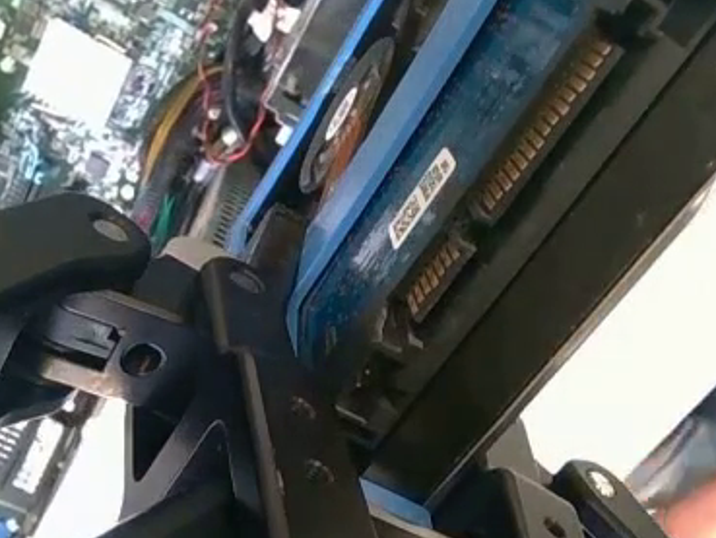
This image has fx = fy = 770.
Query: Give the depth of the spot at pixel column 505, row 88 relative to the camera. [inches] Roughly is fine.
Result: Roughly 4 inches
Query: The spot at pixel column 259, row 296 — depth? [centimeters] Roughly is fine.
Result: Roughly 11 centimeters
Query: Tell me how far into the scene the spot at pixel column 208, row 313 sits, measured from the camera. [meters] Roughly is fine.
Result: Roughly 0.10 meters
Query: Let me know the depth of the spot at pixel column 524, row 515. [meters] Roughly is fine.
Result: Roughly 0.09 meters
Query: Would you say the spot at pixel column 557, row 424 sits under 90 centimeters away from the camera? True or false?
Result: True
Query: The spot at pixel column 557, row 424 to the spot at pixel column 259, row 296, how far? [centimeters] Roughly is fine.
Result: Roughly 48 centimeters
